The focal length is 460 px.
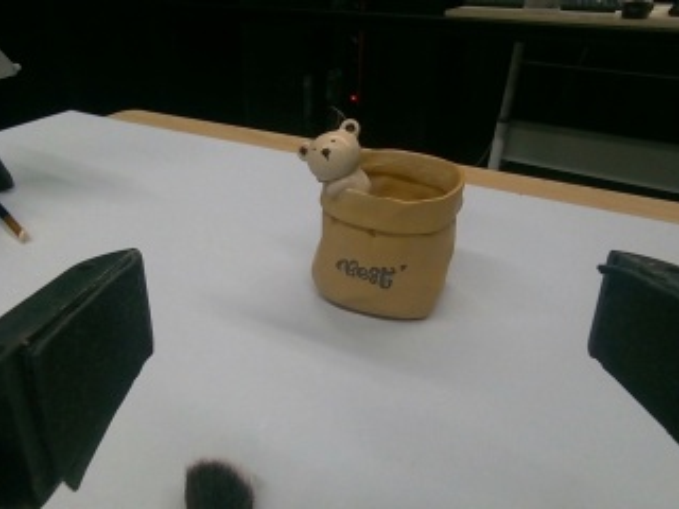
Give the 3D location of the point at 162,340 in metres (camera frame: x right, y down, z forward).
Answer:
(-0.098, 0.048, 0.253)

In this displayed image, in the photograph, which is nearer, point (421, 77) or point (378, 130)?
point (421, 77)

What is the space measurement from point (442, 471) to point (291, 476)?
0.201ft

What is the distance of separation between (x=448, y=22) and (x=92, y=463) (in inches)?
42.64

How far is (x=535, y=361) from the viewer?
0.239 m

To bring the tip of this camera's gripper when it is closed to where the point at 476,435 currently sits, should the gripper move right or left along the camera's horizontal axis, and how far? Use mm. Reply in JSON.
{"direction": "right", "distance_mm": 53}

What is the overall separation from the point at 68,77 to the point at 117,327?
1.535 meters

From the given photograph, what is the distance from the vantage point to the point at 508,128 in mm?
1597

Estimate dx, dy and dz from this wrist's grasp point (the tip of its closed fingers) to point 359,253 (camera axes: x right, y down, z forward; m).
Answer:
(0.004, -0.007, 0.131)

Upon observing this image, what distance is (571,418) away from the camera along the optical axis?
0.209 meters

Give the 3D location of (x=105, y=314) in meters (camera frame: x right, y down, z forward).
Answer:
(-0.038, 0.010, 0.073)

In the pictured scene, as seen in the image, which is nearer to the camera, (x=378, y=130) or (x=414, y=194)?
(x=414, y=194)

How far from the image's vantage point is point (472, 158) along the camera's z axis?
1.753 m

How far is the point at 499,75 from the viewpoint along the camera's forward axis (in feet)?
5.129

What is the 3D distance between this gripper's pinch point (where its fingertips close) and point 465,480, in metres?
0.119

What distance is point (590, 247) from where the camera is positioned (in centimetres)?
33.7

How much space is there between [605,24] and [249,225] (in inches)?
36.71

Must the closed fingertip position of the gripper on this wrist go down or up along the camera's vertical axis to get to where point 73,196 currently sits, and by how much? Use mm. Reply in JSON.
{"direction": "up", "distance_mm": 59}

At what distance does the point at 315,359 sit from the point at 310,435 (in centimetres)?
4.6

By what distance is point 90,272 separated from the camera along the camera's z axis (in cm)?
7.7

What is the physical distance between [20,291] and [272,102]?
136.5 cm

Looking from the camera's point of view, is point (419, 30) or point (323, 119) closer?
point (419, 30)

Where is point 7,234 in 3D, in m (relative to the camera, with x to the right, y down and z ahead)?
(-0.258, -0.016, 0.351)

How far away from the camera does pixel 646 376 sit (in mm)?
78

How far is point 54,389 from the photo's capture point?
2.40 inches

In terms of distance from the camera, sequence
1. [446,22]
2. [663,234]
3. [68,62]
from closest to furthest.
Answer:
[663,234], [446,22], [68,62]

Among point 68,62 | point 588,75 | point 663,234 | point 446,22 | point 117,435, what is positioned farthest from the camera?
point 588,75
